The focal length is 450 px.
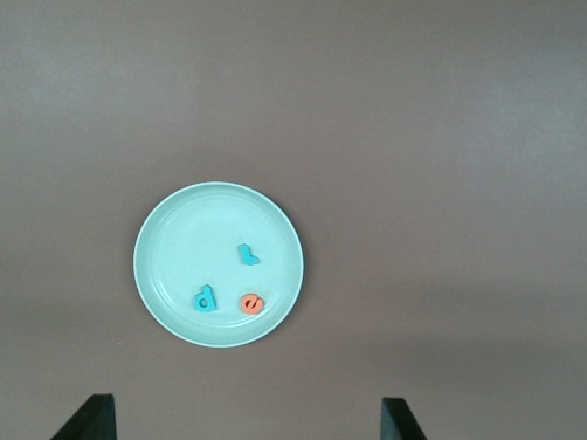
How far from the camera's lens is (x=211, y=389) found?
56.8 centimetres

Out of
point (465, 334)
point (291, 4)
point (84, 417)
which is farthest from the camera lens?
point (465, 334)

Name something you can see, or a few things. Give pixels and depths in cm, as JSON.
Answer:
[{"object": "pale green plate", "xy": [178, 239], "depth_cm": 53.7}]

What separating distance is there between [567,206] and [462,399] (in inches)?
10.70

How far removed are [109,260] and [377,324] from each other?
0.340 m

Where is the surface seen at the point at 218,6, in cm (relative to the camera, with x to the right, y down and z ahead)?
(-8.5, -23.8, 51.4)

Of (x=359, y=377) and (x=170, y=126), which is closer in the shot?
(x=170, y=126)

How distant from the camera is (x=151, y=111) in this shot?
526 mm

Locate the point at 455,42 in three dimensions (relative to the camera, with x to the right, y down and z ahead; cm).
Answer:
(18.2, -19.9, 52.3)

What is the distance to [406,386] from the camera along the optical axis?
1.871ft

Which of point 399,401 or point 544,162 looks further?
point 544,162

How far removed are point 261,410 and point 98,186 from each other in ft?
1.134

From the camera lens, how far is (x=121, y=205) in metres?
0.539

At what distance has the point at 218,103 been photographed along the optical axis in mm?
526

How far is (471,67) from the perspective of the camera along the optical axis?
52.6 cm

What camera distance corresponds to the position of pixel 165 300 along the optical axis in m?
0.543

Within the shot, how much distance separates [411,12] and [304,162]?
20.3cm

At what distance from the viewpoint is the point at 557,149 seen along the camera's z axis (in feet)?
1.767
